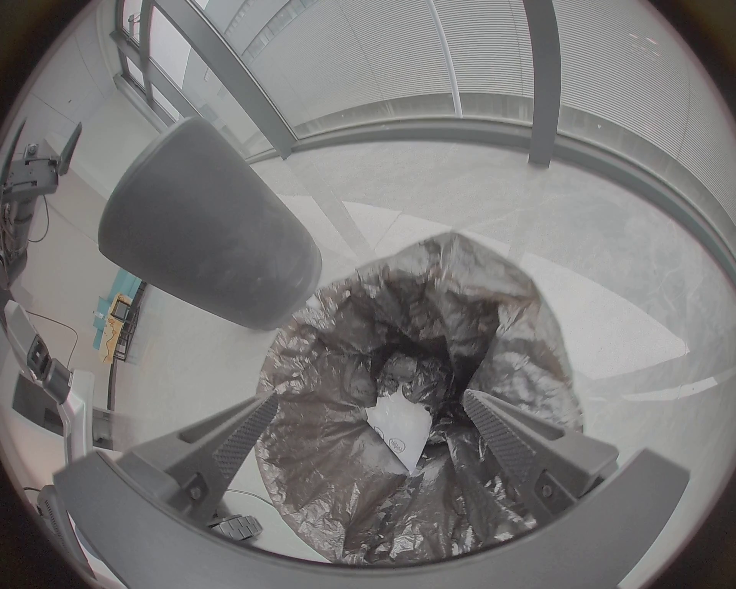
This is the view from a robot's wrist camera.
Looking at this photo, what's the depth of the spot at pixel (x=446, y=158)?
Looks like 0.551 m.

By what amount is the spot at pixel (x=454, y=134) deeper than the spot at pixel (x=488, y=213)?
About 0.151 m further away.

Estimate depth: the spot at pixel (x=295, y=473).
That's 0.129 m.

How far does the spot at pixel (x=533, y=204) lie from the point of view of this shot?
Close to 0.369 m.

